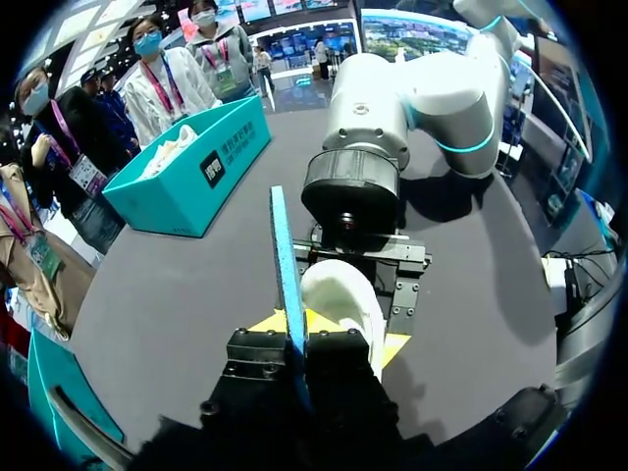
far object the surface at (166, 133) vs the surface at (263, 252): surface at (166, 133)
distance camera to the surface at (475, 217) (cm): 26.1
greater camera distance (the surface at (233, 301), the surface at (189, 222)): surface at (189, 222)
distance from camera to the surface at (200, 204) (cm): 32.5
the surface at (253, 237) depth from viewpoint (cm): 31.4
